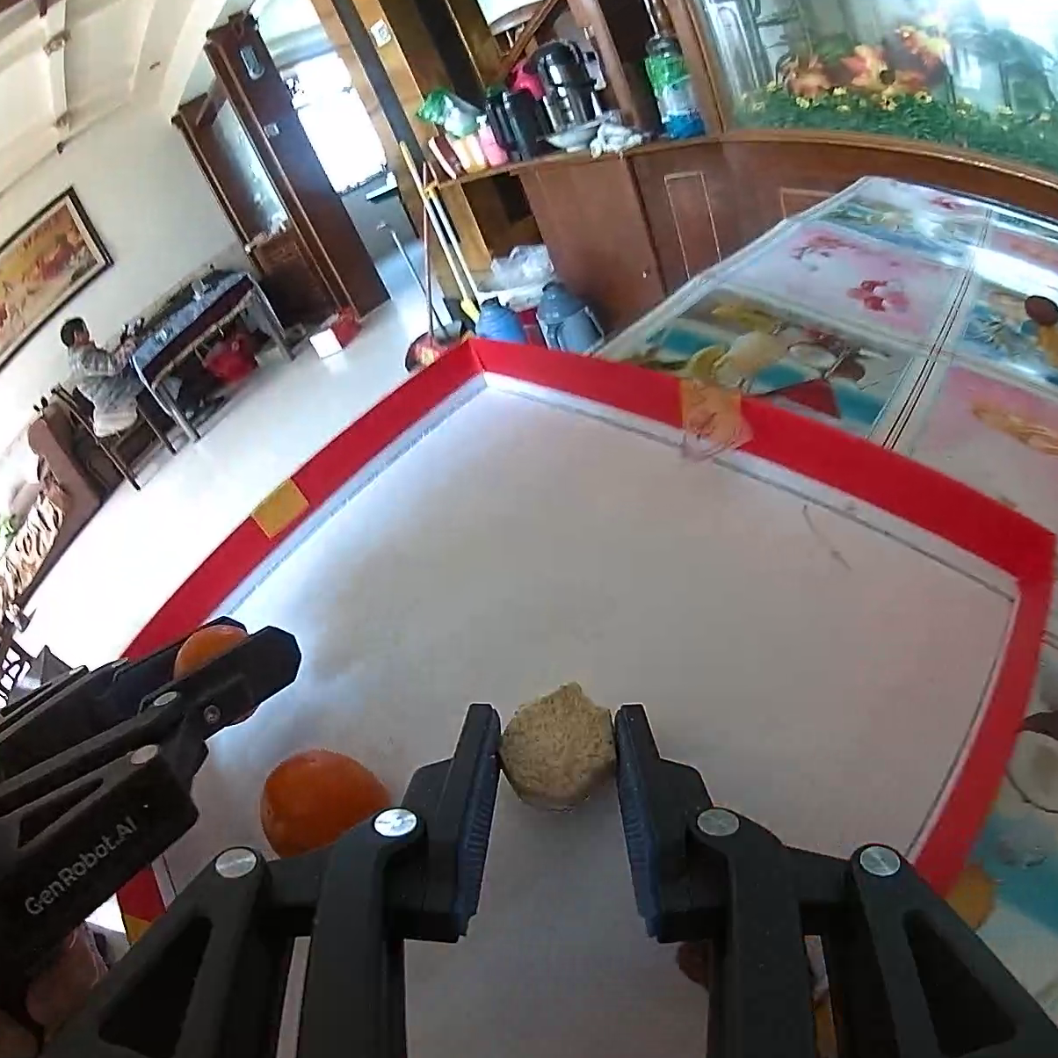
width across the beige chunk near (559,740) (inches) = 1
